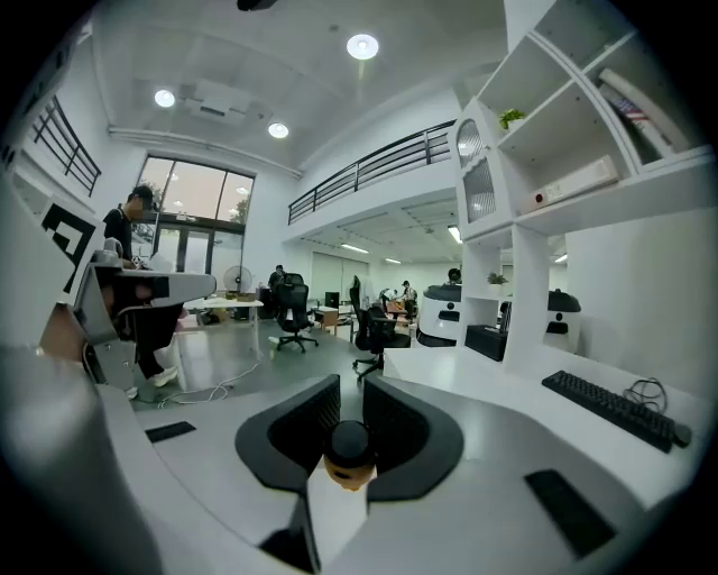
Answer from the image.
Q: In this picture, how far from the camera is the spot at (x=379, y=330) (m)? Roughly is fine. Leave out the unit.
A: 1.69
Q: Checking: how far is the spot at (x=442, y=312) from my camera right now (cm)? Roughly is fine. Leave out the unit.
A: 124
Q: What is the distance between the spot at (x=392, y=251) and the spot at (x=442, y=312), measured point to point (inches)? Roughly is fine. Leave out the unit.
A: 164
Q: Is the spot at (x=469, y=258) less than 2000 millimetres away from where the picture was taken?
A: yes
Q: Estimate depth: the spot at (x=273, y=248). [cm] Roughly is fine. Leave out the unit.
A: 488
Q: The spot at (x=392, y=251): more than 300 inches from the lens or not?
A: no
